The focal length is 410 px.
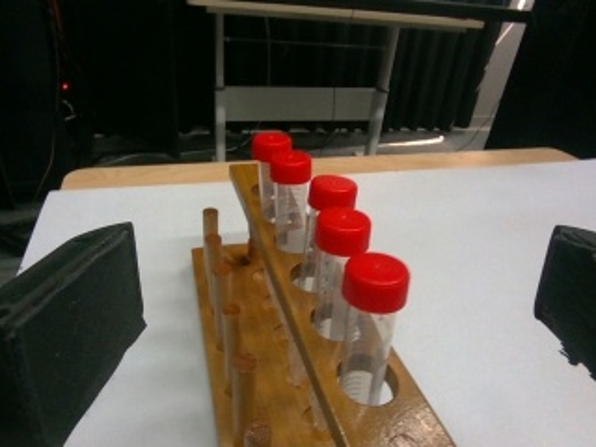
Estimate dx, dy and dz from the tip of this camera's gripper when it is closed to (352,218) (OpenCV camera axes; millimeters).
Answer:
(10, -9, 38)

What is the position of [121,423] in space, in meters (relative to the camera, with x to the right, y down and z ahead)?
(-0.092, 0.104, 0.209)

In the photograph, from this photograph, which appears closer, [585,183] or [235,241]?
[235,241]

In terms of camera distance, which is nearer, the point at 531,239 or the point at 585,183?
the point at 531,239

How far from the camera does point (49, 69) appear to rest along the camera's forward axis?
3.917ft

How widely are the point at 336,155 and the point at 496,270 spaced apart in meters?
1.851

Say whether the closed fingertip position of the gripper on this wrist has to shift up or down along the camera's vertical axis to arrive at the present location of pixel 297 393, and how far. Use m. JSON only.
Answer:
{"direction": "down", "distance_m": 0.085}

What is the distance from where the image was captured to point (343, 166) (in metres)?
0.575

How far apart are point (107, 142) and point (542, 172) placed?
1987mm

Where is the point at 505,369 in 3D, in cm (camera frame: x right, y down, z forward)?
(13.7, 9.7, 26.5)

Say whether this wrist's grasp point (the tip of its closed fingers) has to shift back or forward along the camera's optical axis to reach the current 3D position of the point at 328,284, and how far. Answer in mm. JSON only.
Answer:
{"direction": "forward", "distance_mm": 44}

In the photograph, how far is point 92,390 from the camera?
7.0 cm

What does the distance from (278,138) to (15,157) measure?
1.382m

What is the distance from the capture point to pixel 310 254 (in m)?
0.187

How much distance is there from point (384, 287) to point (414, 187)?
1.296 ft

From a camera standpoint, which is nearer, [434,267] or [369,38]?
[434,267]

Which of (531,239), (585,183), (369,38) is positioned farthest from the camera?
(369,38)

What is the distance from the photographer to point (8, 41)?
3.666 ft

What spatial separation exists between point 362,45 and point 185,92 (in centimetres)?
95.8

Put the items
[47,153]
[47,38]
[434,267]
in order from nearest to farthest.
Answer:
[434,267], [47,38], [47,153]

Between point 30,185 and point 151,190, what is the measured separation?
1.169 meters

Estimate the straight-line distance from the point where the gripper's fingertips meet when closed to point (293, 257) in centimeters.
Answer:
9.5

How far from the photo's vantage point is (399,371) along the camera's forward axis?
0.151 m

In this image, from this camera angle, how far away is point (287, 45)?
77.38 inches

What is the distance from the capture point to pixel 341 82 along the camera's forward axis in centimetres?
221.4

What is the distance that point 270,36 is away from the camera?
6.232 ft

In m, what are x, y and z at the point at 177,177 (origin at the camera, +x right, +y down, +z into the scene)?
(-0.147, -0.056, 0.496)
